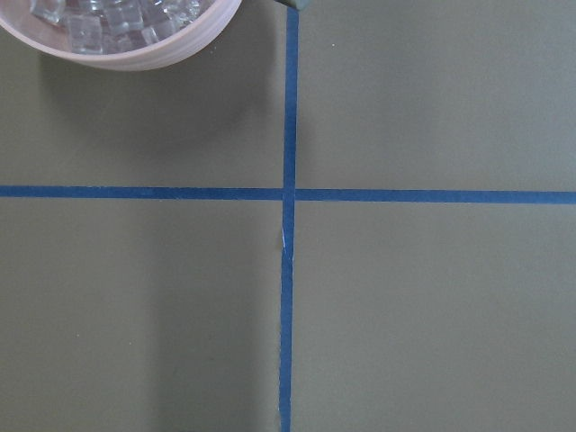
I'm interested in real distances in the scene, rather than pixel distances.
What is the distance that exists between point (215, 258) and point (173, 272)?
0.038 metres

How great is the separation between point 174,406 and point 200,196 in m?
0.179

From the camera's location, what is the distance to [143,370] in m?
0.353

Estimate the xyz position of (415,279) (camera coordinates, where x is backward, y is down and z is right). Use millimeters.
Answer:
(-343, 53, 104)

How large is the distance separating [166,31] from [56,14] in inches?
3.45

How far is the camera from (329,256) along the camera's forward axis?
346 mm

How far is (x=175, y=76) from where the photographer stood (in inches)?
13.93

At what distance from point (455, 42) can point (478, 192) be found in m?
0.125

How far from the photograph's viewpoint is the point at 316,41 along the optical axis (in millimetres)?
348

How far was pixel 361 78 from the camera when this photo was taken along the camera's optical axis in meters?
0.346

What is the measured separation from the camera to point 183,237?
1.156 ft

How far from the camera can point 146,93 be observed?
355mm

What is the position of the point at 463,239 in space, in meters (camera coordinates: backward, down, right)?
(-0.342, 0.021, 0.143)

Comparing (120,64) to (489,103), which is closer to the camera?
(120,64)

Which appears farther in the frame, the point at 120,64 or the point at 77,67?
the point at 77,67

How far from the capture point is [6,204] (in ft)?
1.181

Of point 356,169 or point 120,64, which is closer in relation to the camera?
point 120,64

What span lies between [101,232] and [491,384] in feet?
1.147

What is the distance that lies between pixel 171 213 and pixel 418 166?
0.210m

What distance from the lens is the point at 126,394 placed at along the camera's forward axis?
354 millimetres

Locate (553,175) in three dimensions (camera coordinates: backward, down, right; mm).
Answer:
(-339, -32, 216)
